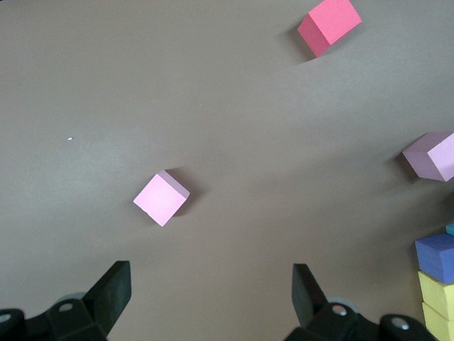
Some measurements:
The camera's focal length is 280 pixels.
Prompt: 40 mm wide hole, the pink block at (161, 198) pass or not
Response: No.

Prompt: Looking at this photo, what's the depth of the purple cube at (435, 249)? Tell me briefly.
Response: 469 mm.

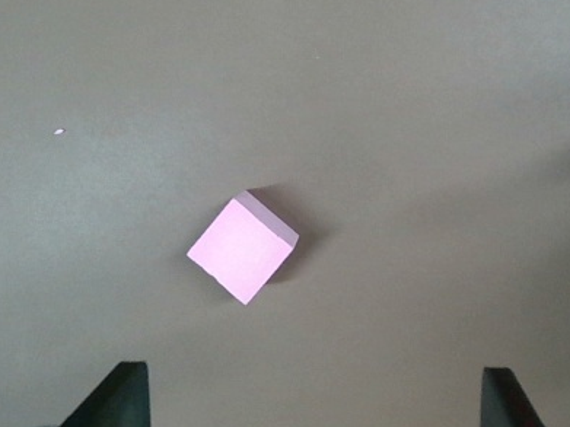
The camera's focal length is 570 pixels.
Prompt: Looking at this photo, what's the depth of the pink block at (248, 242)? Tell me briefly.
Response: 442 mm.

